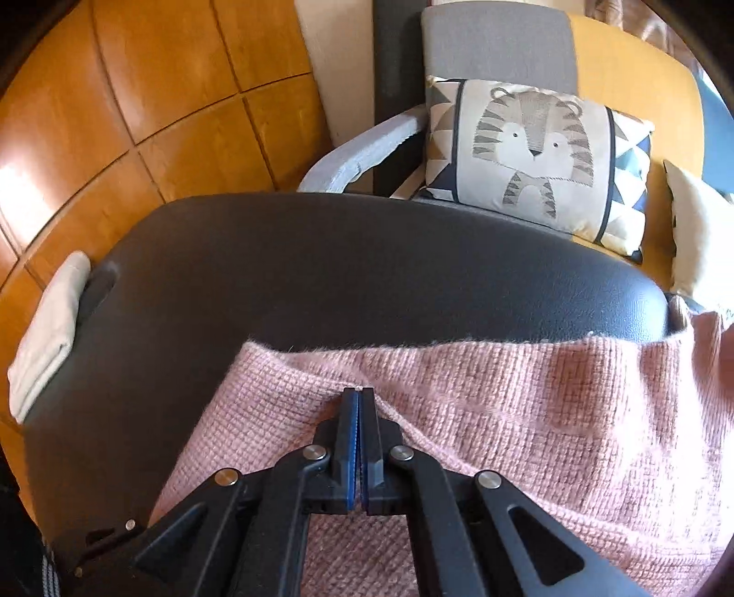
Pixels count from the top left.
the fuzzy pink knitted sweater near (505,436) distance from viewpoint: 95mm
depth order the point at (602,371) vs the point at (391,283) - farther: the point at (391,283)
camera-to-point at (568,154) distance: 343mm
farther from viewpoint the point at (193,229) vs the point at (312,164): the point at (312,164)
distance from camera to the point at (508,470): 86mm
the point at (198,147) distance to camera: 570mm
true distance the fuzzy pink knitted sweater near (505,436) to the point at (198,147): 865mm
